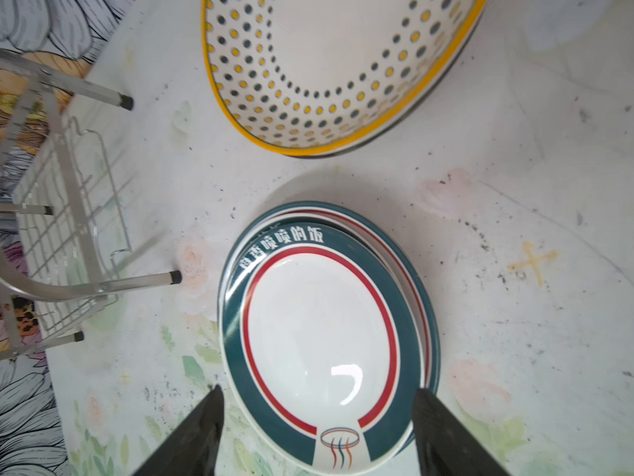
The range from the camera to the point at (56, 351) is 0.535 metres.
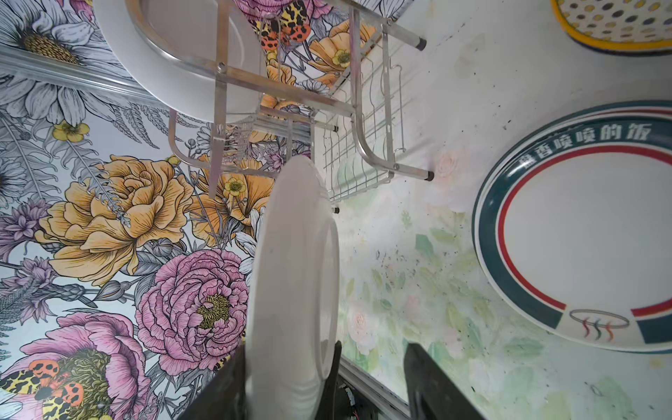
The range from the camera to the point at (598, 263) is 0.219 metres.
